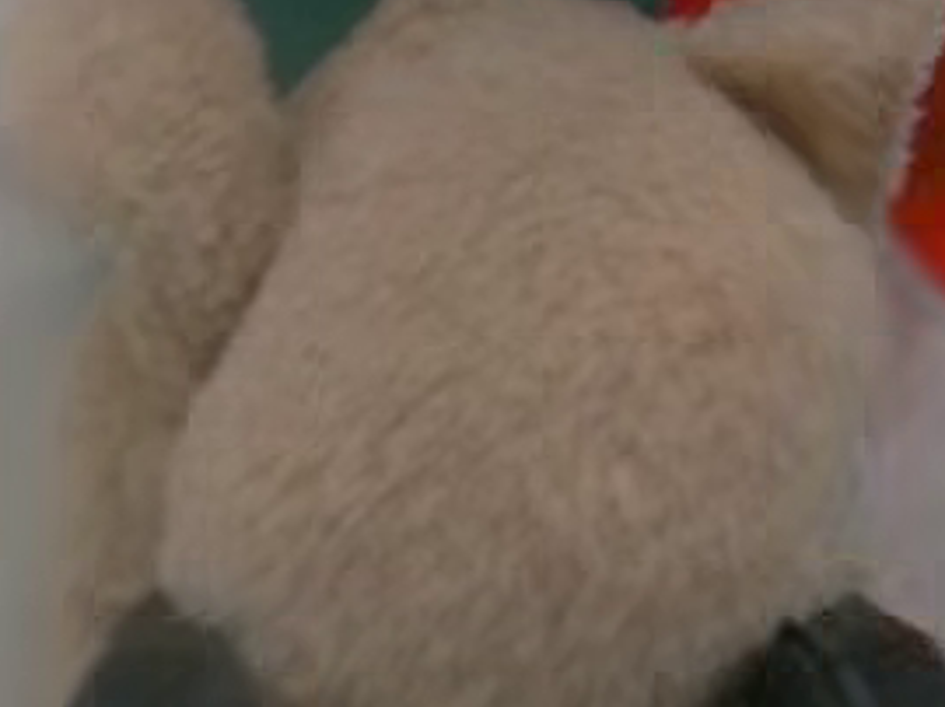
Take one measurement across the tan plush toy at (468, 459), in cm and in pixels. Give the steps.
Actual span ≈ 5.8 cm
Opposite edges: (73, 435), (855, 484)
Apparent span = √((855 - 73)² + (484 - 435)²) = 784 px
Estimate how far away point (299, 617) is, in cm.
8.3
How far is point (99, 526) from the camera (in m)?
0.11
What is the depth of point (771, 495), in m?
0.08
